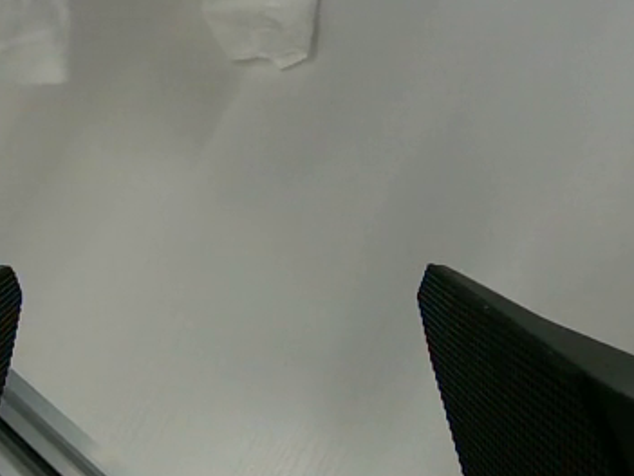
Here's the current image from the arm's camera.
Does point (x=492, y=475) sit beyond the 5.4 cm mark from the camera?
yes
